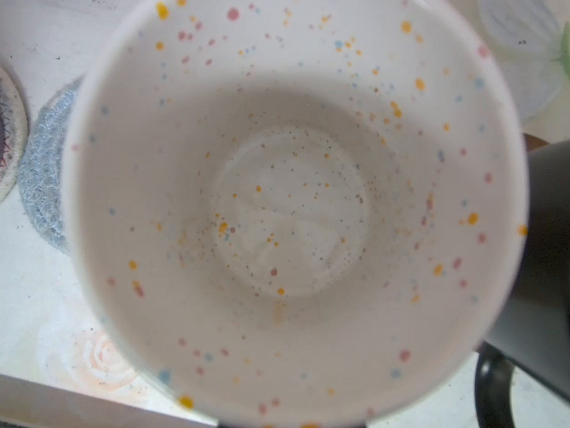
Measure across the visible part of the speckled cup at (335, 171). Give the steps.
Actual size ≈ 8.7 cm
Edge pixels: (77, 271), (512, 103)
Size in pixels = √((512 - 77)² + (271 - 103)²) = 466 px
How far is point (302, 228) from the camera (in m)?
0.140
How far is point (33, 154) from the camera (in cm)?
18.6
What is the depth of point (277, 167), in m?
0.140
